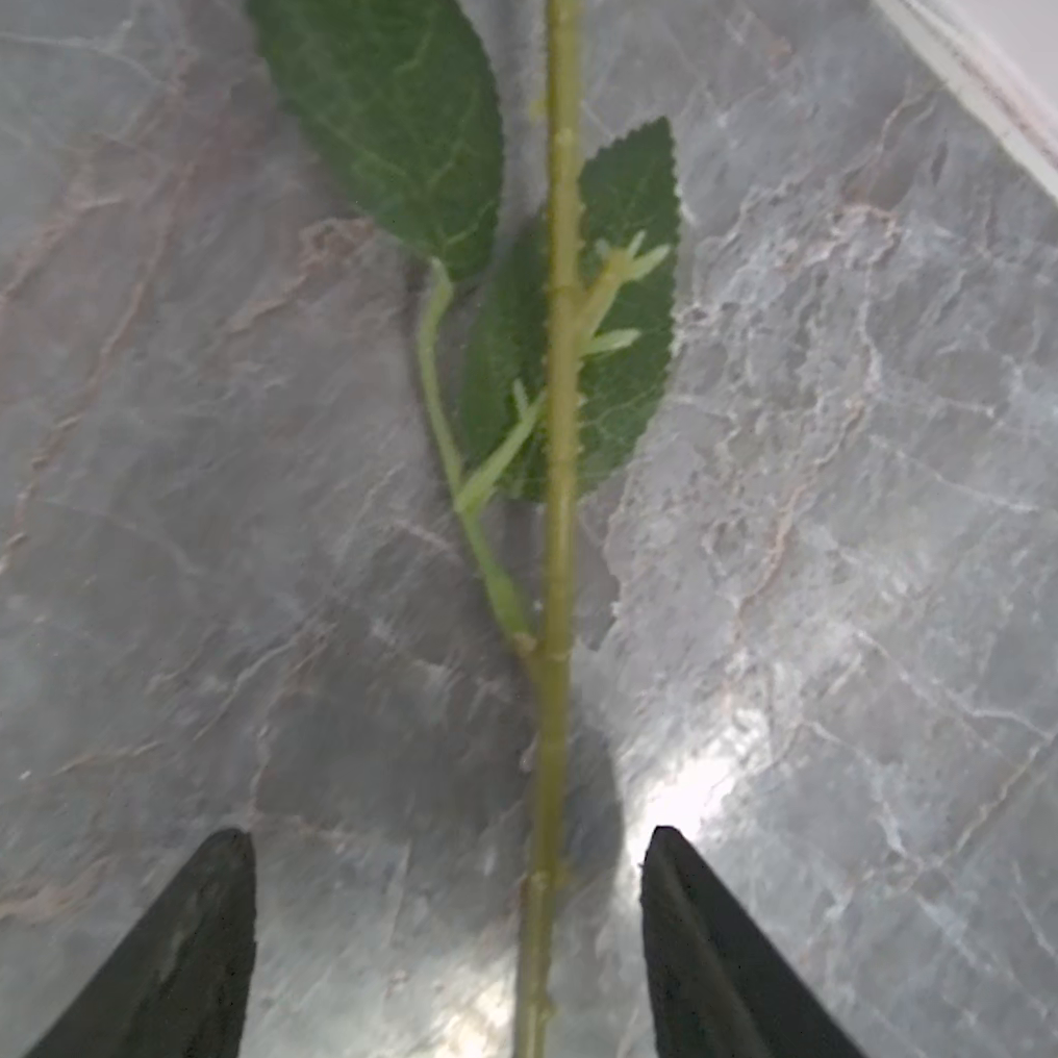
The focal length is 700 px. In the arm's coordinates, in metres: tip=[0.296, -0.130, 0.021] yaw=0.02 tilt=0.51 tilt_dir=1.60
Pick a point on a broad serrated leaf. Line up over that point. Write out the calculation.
Broad serrated leaf: pixel (371, 45)
Spot straight below the gripper: (440, 840)
Gap right in the picture ≈ -0.008 m
Gap up in the picture ≈ 0.100 m
Picture right, in the arm's axes = (cos(yaw), sin(yaw)) = (cos(0.02), sin(0.02)) = (1.000, 0.020)
Picture up, in the arm's axes = (-sin(yaw), cos(yaw)) = (-0.020, 1.000)
Move = gap right × picture right + gap up × picture up = -0.008 × (1.000, 0.020) + 0.100 × (-0.020, 1.000) = (-0.010, 0.100) m
New position = tip + move = (0.296, -0.130) + (-0.010, 0.100) = (0.286, -0.030) m
Distance to move = √((-0.010)² + 0.100²) = 0.100 m
Lined up to begin with (within 0.02 m)? 0.100 ≥ 0.02, so no
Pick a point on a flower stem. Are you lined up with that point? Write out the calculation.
Flower stem: pixel (537, 1030)
Spot straight below the gripper: (440, 840)
Gap right in the picture ≈ 0.015 m
Gap up in the picture ≈ -0.027 m
Picture right, in the arm's axes = (cos(yaw), sin(yaw)) = (cos(0.02), sin(0.02)) = (1.000, 0.020)
Picture up, in the arm's axes = (-sin(yaw), cos(yaw)) = (-0.020, 1.000)
Move = gap right × picture right + gap up × picture up = 0.015 × (1.000, 0.020) + (-0.027) × (-0.020, 1.000) = (0.016, -0.027) m
New position = tip + move = (0.296, -0.130) + (0.016, -0.027) = (0.312, -0.157) m
Distance to move = √(0.016² + (-0.027)²) = 0.031 m
Lined up (within 0.02 m)? 0.031 ≥ 0.02, so no
